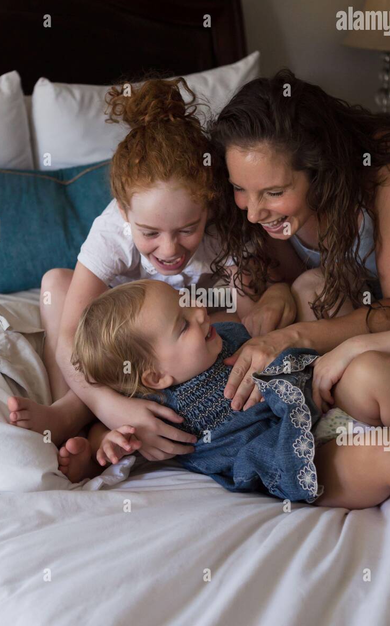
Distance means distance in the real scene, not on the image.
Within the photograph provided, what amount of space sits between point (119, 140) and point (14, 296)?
607mm

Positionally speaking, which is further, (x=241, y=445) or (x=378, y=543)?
(x=241, y=445)

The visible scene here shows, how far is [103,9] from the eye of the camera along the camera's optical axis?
2.53 metres

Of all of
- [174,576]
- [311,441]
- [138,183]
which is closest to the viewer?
[174,576]

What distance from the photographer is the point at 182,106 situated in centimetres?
159

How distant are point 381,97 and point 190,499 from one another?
2.32 m

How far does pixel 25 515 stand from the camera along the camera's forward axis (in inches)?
45.6

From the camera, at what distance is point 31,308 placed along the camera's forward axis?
180 cm

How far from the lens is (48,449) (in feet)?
4.26

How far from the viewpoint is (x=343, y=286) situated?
1.56m

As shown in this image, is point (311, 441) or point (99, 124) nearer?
point (311, 441)

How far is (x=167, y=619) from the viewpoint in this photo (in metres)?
0.93

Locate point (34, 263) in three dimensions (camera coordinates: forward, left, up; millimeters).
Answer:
(2002, 447, 138)

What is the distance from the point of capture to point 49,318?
5.63 ft

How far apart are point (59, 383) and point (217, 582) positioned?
0.74m

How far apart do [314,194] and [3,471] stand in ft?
2.66

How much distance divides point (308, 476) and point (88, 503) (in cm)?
37

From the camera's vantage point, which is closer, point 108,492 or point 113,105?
point 108,492

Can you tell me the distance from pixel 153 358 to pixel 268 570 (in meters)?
0.48

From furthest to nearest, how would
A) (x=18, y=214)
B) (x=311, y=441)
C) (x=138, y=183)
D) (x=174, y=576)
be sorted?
(x=18, y=214), (x=138, y=183), (x=311, y=441), (x=174, y=576)

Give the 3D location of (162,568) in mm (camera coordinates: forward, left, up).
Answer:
(1012, 47, -363)

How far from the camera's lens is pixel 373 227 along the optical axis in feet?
5.07

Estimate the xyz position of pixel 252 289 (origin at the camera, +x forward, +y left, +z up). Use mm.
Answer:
(1744, -141, 58)
